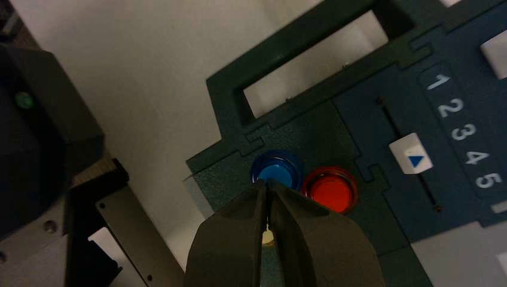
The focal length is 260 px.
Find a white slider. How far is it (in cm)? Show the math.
Location: (411, 153)
Edge pixels: (401, 138), (420, 173)
Size in the image = √((420 − 401)² + (173 − 138)²) = 40 px
Actual size ≈ 2.0 cm
Distance = focal length × actual size / size in the image = 260 × 2.0 / 40 = 13.0 cm
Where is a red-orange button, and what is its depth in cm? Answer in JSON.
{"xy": [330, 188], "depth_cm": 14.7}
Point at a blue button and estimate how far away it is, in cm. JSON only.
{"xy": [276, 170], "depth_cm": 15.1}
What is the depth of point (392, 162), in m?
0.144
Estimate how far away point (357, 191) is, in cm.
15.1
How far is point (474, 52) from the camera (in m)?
0.126
